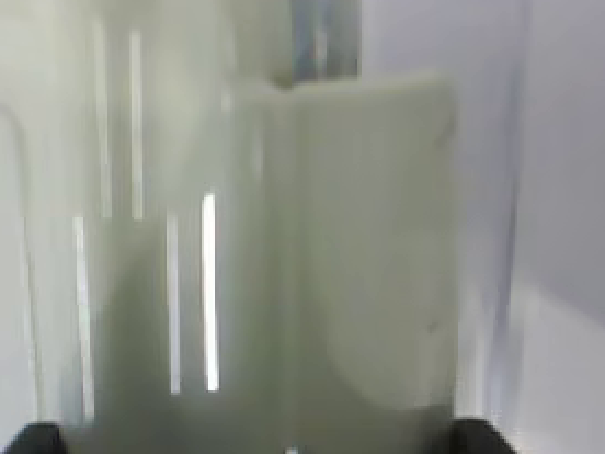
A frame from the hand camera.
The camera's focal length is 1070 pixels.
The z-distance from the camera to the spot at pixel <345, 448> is 9 cm.
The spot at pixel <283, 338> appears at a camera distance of 9 cm.
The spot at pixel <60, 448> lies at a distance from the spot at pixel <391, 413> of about 3 cm.
